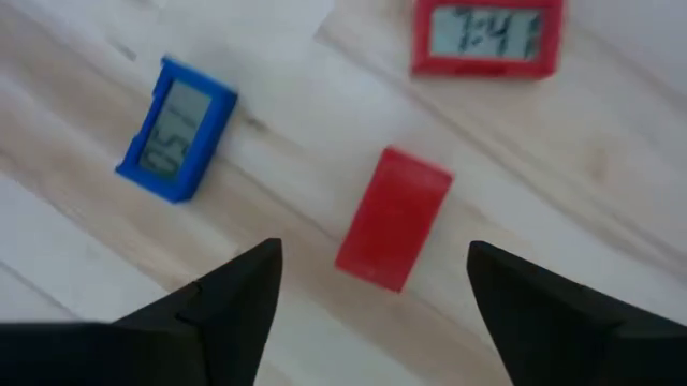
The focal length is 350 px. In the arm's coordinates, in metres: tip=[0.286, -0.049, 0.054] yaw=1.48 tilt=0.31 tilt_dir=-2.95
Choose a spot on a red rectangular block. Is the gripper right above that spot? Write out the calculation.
Red rectangular block: pixel (394, 218)
Going straight down, the gripper lands at: (376, 227)
Gap right in the image ~ 0.009 m
Gap up in the image ~ 0.005 m
Image right, in the arm's axes = (cos(yaw), sin(yaw)) = (cos(1.48), sin(1.48)) = (0.091, 0.996)
Image up, in the arm's axes = (-sin(yaw), cos(yaw)) = (-0.996, 0.091)
Move = gap right * image right + gap up * image up = 0.009 * (0.091, 0.996) + 0.005 * (-0.996, 0.091) = (-0.004, 0.009) m
Target = tip + move = (0.286, -0.049) + (-0.004, 0.009) = (0.282, -0.040) m
Distance to move = sqrt((-0.004)**2 + 0.009**2) = 0.010 m
Lined up (within 0.02 m)? 0.010 < 0.02, so yes
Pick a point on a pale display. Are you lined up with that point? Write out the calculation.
Pale display: pixel (177, 129)
Going straight down, the gripper lands at: (376, 227)
Gap right in the image ~ -0.093 m
Gap up in the image ~ 0.047 m
Image right, in the arm's axes = (cos(yaw), sin(yaw)) = (cos(1.48), sin(1.48)) = (0.091, 0.996)
Image up, in the arm's axes = (-sin(yaw), cos(yaw)) = (-0.996, 0.091)
Move = gap right * image right + gap up * image up = -0.093 * (0.091, 0.996) + 0.047 * (-0.996, 0.091) = (-0.055, -0.088) m
Target = tip + move = (0.286, -0.049) + (-0.055, -0.088) = (0.231, -0.137) m
Distance to move = sqrt((-0.055)**2 + (-0.088)**2) = 0.104 m
Lined up (within 0.02 m)? 0.104 >= 0.02, so no
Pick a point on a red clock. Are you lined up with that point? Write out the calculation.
Red clock: pixel (488, 38)
Going straight down, the gripper lands at: (376, 227)
Gap right in the image ~ 0.049 m
Gap up in the image ~ 0.086 m
Image right, in the arm's axes = (cos(yaw), sin(yaw)) = (cos(1.48), sin(1.48)) = (0.091, 0.996)
Image up, in the arm's axes = (-sin(yaw), cos(yaw)) = (-0.996, 0.091)
Move = gap right * image right + gap up * image up = 0.049 * (0.091, 0.996) + 0.086 * (-0.996, 0.091) = (-0.081, 0.057) m
Target = tip + move = (0.286, -0.049) + (-0.081, 0.057) = (0.205, 0.008) m
Distance to move = sqrt((-0.081)**2 + 0.057**2) = 0.099 m
Lined up (within 0.02 m)? 0.099 >= 0.02, so no
